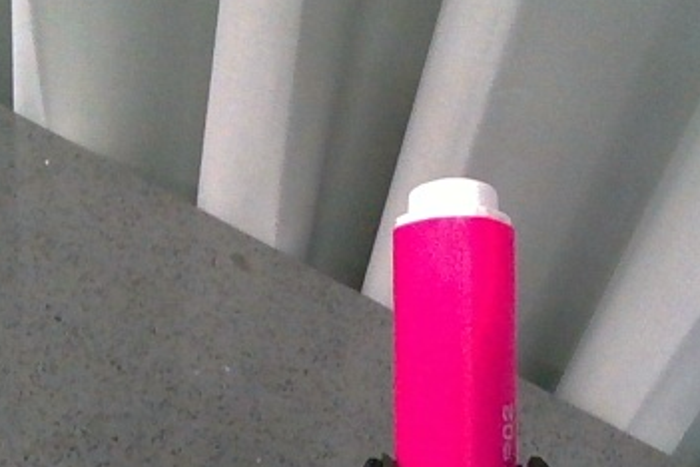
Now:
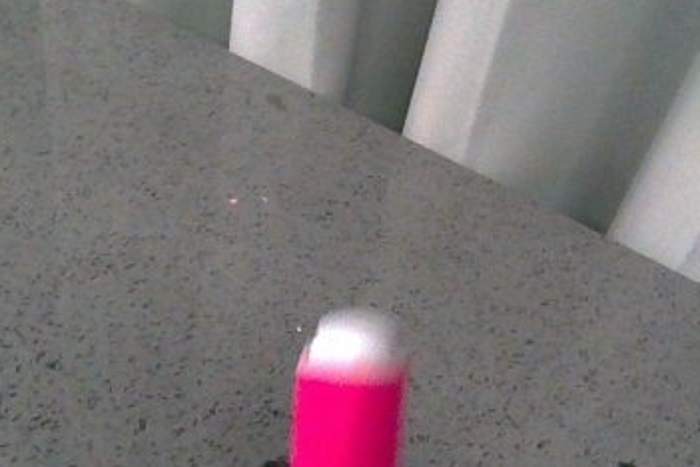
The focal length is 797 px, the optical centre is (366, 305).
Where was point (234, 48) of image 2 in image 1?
[201, 204]
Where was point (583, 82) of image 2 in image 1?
[531, 249]
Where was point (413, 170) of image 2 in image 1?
[372, 332]
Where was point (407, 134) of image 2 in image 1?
[366, 293]
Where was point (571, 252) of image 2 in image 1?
[522, 415]
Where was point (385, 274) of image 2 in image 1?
[342, 447]
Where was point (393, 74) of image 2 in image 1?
[354, 231]
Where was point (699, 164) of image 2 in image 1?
[640, 334]
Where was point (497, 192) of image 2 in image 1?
hidden
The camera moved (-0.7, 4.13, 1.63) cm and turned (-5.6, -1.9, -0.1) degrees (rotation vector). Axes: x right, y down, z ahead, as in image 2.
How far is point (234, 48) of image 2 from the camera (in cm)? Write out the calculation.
Same point in image 1: (201, 204)
Lens distortion: small
Without the rotation = (201, 204) rotated by (5.6, 1.9, 0.1) degrees = (226, 124)
Shift in y = 124 − 48 = 76 px
Pixels from centre = 124 − 305 = -181 px
Depth = (focal length × move down − pixels from centre × move ahead) / shift = (797 × 4.13 − (-181) × 1.63) / 76 = (3291.61 − (-295.03)) / 76 = 3586.64 / 76 = 47.2 cm
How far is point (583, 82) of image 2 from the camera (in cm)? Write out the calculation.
Same point in image 1: (531, 249)
Lens distortion: small
Without the rotation = (531, 249) rotated by (5.6, 1.9, 0.1) degrees = (561, 170)
Shift in y = 170 − 82 = 88 px
Pixels from centre = 170 − 305 = -135 px
Depth = (focal length × move down − pixels from centre × move ahead) / shift = (797 × 4.13 − (-135) × 1.63) / 88 = (3291.61 − (-220.05)) / 88 = 3511.66 / 88 = 39.9 cm
